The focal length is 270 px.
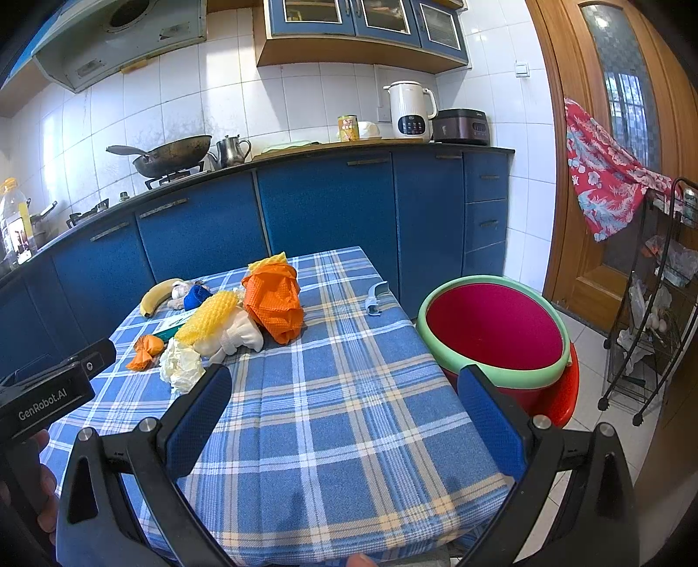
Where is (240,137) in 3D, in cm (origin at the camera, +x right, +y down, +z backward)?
(-49.4, -70.3, -102.9)

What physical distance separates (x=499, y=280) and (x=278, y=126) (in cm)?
117.1

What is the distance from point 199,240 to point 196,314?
48.4 centimetres

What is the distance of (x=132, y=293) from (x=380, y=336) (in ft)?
2.549

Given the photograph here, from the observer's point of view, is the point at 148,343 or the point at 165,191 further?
the point at 165,191

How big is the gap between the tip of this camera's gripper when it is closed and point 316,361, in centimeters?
17.2

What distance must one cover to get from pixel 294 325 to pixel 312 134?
1.169 m

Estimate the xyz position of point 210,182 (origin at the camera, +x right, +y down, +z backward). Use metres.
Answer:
(-0.385, -0.298, -0.643)

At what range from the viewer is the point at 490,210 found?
3.828 ft

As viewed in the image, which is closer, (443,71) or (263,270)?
(263,270)

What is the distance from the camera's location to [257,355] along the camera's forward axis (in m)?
0.308

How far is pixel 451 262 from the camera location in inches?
45.99

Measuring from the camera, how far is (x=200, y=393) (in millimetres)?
82

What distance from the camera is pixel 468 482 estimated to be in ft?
0.467

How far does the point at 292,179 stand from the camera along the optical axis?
2.430 feet

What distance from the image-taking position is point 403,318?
1.122ft

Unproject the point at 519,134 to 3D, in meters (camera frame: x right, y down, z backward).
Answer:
(0.877, -0.783, -0.984)

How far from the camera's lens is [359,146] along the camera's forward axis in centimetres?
77.2

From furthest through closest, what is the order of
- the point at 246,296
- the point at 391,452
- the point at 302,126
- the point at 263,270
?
the point at 302,126 > the point at 263,270 > the point at 246,296 > the point at 391,452

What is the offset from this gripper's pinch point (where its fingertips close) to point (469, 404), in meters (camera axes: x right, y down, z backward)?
(0.049, 0.011, 0.036)

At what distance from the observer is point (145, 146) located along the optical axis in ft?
2.734

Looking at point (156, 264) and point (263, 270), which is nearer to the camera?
point (263, 270)

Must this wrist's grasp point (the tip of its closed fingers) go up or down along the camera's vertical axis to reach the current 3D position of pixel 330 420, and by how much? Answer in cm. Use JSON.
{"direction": "down", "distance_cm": 8.0}

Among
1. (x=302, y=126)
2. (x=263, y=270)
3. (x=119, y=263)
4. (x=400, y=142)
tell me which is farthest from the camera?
(x=302, y=126)

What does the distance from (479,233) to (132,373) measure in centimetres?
137.7

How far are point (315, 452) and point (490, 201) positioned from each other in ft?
4.381

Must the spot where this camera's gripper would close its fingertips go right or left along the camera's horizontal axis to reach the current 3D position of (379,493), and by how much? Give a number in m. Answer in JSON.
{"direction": "right", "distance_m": 0.022}
